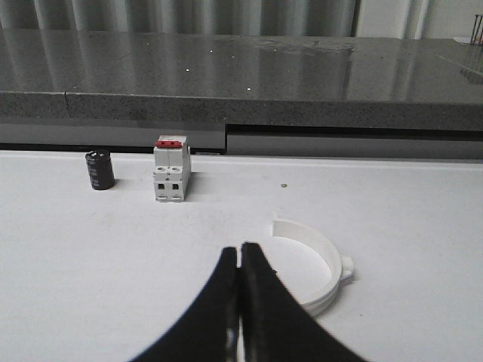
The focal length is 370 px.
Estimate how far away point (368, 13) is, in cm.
102.9
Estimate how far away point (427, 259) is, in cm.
38.3
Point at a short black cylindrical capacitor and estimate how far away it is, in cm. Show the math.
Position in the image: (99, 166)
Edge pixels: (96, 150), (103, 189)
Size in the image = √((103 - 96)² + (189 - 150)²) = 40 px
Actual size ≈ 5.2 cm
Distance from the camera = focal length × actual size / size in the image = 370 × 5.2 / 40 = 48.1 cm
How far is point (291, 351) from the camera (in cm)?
6.3
